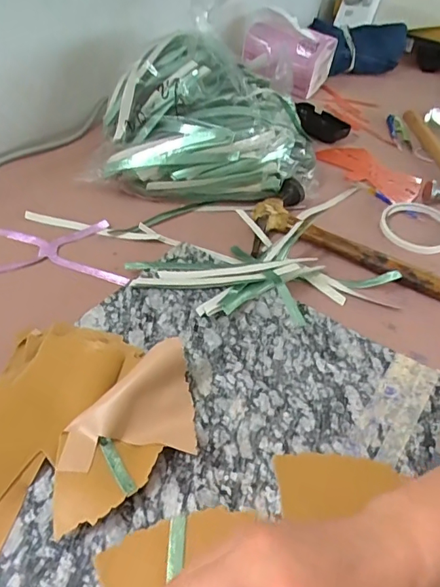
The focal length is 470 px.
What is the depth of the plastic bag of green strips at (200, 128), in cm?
57.6
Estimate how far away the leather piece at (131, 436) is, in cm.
32.4
